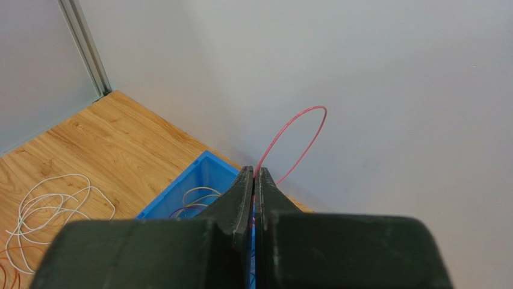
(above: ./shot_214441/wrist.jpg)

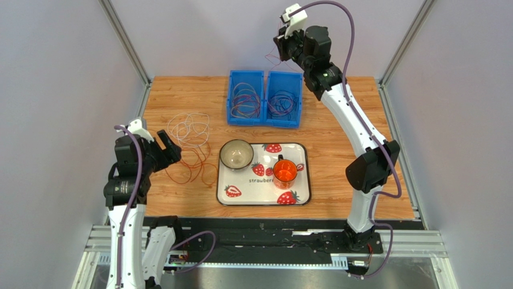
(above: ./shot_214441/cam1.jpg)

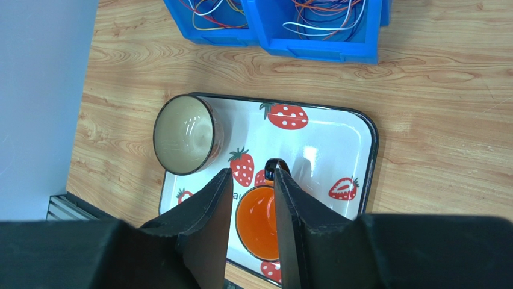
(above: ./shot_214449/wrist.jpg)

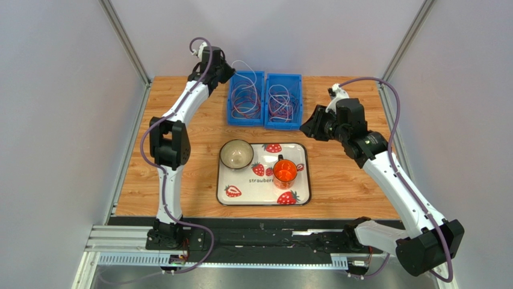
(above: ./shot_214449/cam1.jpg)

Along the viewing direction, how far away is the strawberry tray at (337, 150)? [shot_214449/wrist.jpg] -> 354 mm
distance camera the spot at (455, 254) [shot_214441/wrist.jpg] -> 443 mm
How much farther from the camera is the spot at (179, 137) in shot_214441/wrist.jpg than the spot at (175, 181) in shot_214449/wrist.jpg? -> 184 mm
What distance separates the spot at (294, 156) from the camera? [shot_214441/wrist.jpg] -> 513 mm
